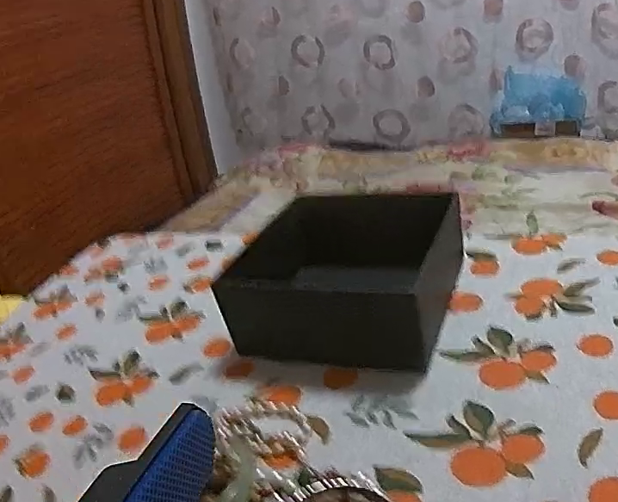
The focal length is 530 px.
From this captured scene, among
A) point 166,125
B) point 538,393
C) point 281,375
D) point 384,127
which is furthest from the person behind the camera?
point 384,127

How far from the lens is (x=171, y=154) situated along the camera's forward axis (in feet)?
4.847

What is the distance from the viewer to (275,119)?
7.920 ft

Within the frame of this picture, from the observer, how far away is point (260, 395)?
0.997 ft

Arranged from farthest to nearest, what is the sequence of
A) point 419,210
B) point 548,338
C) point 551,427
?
1. point 419,210
2. point 548,338
3. point 551,427

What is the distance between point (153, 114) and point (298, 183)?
1.491 ft

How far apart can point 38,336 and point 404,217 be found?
33.6 centimetres

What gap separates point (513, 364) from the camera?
27.6 cm

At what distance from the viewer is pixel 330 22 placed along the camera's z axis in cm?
211.7

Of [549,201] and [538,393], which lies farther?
[549,201]

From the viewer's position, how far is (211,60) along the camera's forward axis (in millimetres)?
2388

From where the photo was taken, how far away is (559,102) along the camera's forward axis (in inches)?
72.90

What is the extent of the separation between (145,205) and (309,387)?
1.177 m

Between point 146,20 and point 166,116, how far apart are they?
0.925 ft

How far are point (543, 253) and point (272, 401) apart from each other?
0.223 m

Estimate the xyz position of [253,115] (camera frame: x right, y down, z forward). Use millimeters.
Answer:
(-277, -630, 2450)

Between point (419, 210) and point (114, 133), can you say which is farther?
point (114, 133)

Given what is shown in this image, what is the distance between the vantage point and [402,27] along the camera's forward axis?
2.027m

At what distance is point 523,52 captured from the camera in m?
1.905

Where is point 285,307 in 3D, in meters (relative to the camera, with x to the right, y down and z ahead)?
(-0.014, 0.032, 0.302)

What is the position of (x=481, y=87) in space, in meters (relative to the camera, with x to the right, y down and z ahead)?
(0.688, -0.682, 2.031)

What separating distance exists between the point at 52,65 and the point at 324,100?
4.684 feet

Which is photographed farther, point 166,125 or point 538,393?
point 166,125
